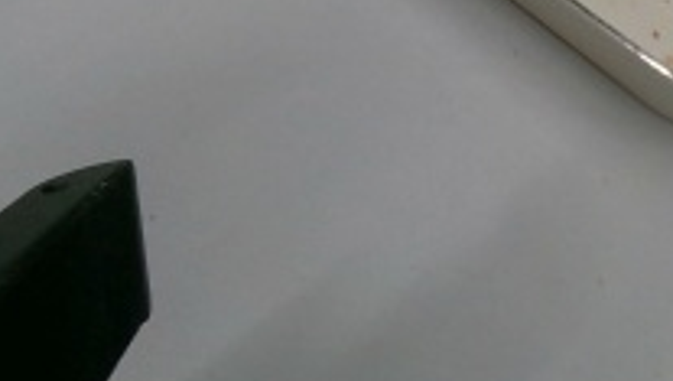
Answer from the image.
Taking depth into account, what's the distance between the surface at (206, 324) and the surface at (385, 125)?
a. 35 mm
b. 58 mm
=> b
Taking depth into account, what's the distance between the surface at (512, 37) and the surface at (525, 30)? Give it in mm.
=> 5 mm
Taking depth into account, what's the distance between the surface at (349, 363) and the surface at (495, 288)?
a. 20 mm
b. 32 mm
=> b
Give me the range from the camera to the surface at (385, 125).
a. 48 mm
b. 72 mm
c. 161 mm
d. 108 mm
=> c
